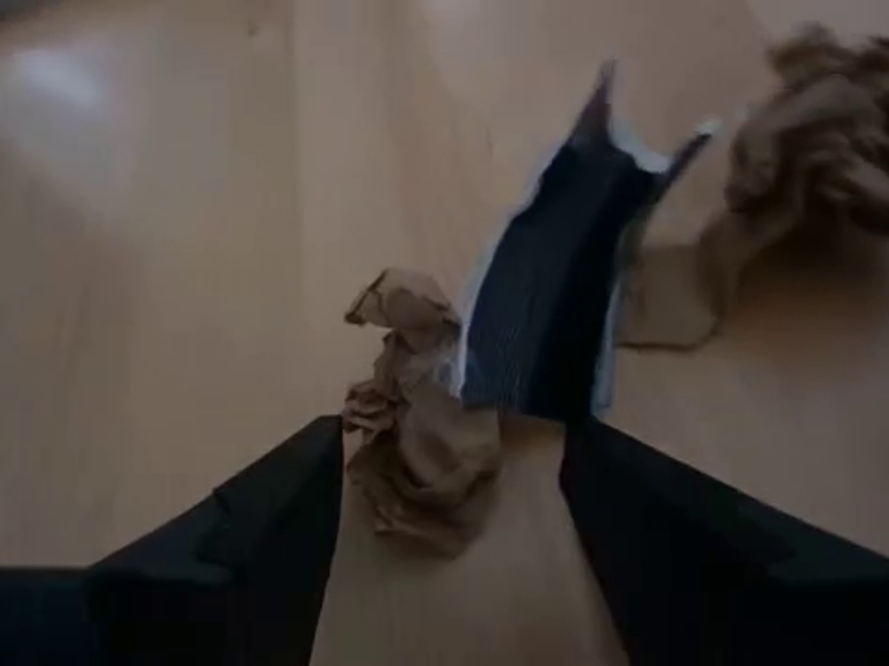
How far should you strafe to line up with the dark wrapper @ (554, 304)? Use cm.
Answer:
1.6 cm right
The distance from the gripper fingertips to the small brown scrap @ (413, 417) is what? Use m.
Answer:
0.012 m
